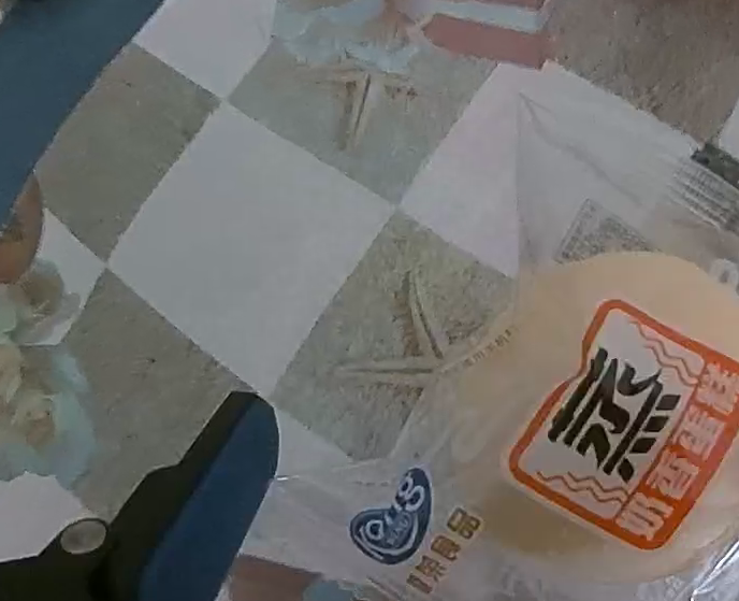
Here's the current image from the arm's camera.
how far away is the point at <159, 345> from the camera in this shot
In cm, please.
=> Roughly 18.2 cm.
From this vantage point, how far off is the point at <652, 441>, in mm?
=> Roughly 79 mm.
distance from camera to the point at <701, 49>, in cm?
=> Roughly 17.0 cm.
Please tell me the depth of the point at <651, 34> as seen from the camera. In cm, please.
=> Roughly 17.4 cm.
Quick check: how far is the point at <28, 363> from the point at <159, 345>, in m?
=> Roughly 0.050 m.
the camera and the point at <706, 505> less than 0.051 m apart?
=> Nope.
